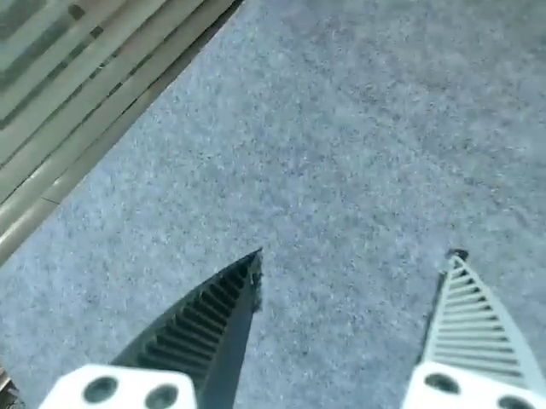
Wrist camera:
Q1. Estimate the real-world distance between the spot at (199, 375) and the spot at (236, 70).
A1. My estimate is 235mm.

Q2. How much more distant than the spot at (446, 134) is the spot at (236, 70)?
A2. Around 58mm deeper.

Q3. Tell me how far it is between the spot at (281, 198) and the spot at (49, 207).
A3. Just about 189mm.

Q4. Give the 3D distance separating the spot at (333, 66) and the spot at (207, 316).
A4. Somewhere around 202mm.

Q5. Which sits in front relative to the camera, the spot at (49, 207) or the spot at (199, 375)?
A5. It's the spot at (199, 375).

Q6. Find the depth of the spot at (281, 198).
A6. Estimated at 238mm.

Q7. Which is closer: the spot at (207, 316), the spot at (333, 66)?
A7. The spot at (207, 316) is closest.

